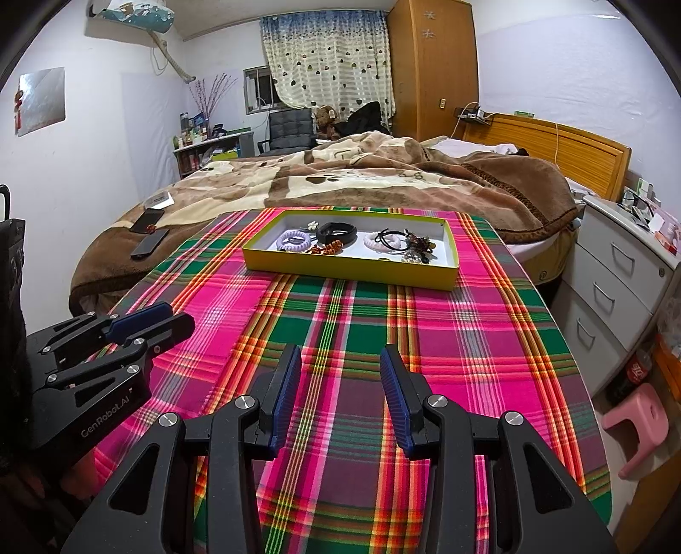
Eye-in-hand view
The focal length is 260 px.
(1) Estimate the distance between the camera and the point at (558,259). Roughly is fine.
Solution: The point at (558,259) is at a depth of 647 mm.
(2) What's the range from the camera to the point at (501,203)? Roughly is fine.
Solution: In this image, the depth of the point at (501,203) is roughly 706 mm.
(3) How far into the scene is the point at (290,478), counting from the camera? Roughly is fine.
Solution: Seen from the camera, the point at (290,478) lies at a depth of 139 mm.
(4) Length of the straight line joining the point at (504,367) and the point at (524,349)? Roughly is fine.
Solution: In the real scene, the point at (504,367) and the point at (524,349) are separated by 39 mm, point to point.
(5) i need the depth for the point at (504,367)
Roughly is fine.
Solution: The range from the camera to the point at (504,367) is 199 mm.
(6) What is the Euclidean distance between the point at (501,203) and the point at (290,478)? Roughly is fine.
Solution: Measured in 3D, the distance from the point at (501,203) to the point at (290,478) is 894 mm.
